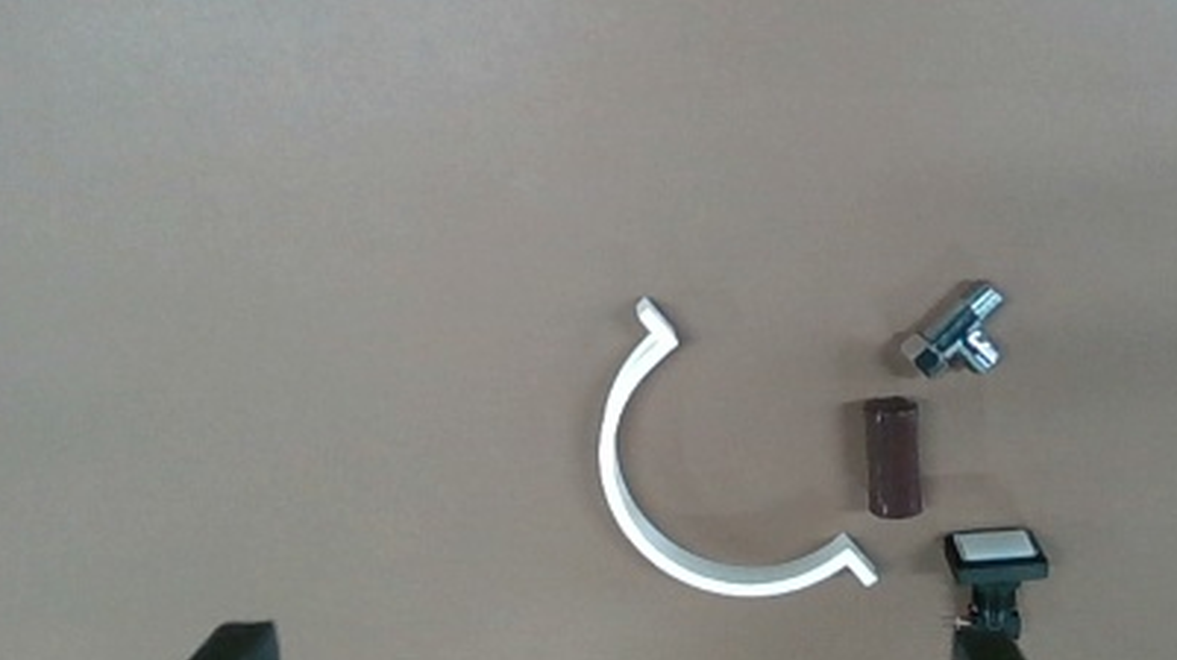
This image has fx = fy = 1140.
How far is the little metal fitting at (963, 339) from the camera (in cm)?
61.1
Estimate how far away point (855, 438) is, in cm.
63.2
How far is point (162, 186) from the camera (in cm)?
61.0
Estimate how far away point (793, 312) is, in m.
0.62
